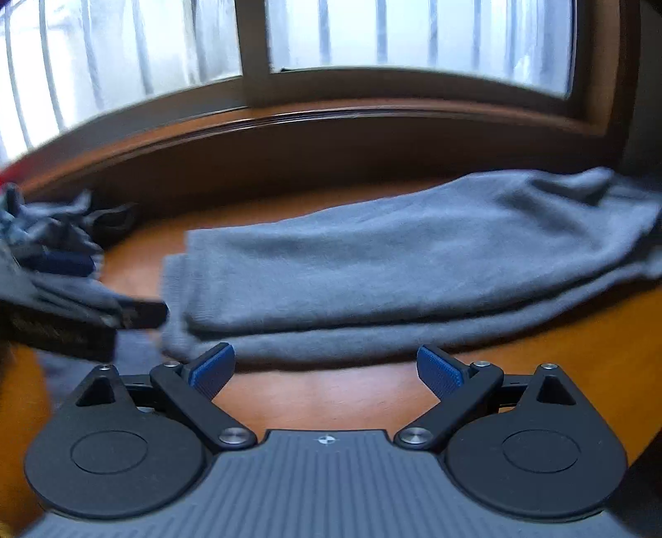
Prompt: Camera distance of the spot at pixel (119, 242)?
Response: 283 mm

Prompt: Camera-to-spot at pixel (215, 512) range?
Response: 36 mm

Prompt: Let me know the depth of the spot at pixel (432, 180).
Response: 338 mm

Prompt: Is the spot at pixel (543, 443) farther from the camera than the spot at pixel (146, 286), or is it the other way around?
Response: the spot at pixel (146, 286)

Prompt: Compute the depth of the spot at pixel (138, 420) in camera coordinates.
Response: 56 mm

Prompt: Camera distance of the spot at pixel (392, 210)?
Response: 286 mm

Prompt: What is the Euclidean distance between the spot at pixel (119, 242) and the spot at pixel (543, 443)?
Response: 382 mm

